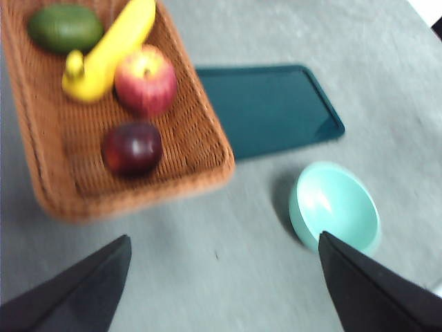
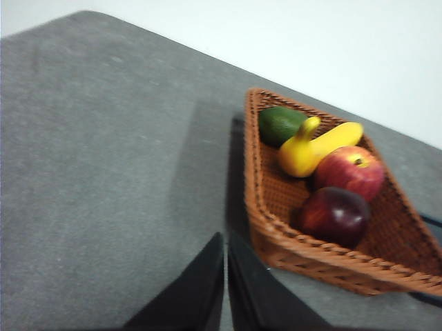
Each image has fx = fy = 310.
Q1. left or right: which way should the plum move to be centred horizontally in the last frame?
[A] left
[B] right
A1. A

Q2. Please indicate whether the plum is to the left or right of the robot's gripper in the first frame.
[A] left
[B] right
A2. A

